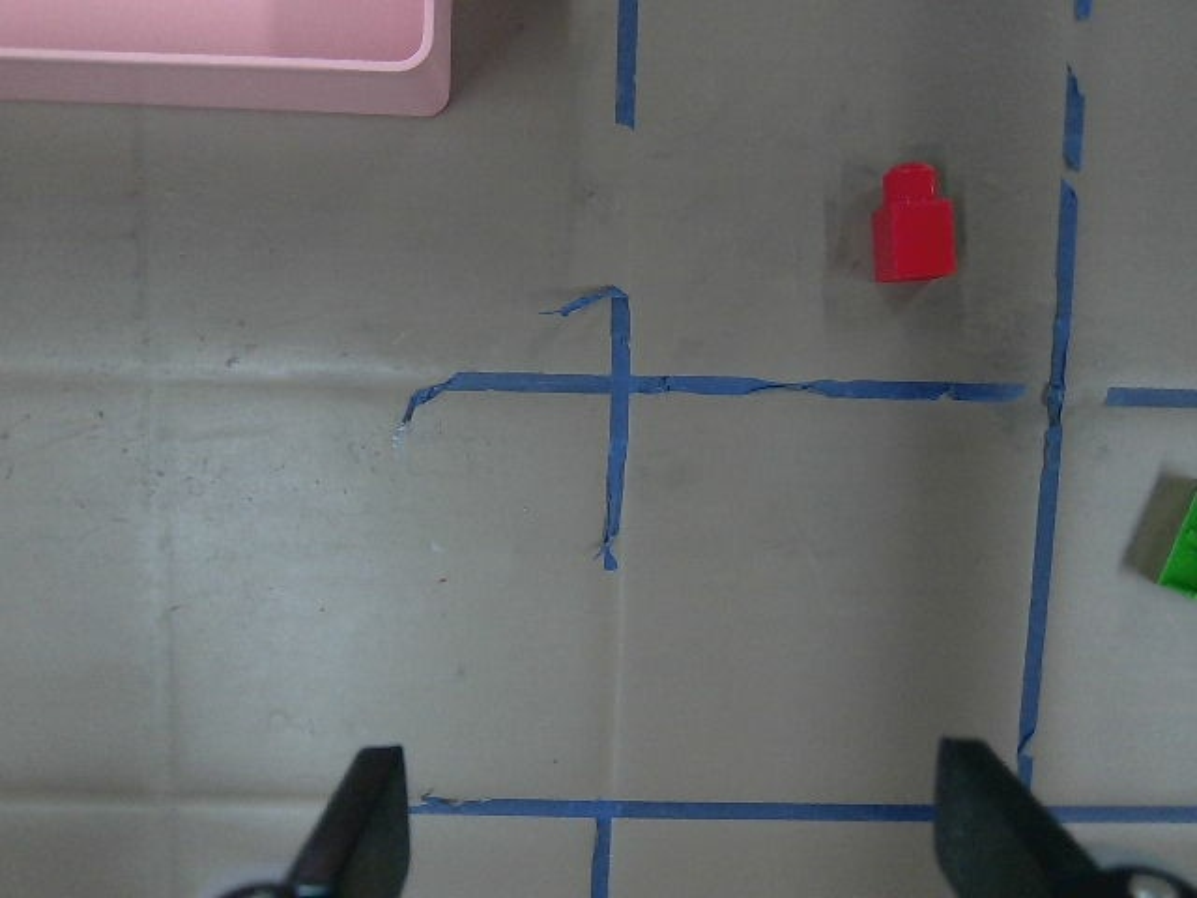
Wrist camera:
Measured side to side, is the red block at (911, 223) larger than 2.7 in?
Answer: no
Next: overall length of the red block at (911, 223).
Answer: approximately 2.3 in
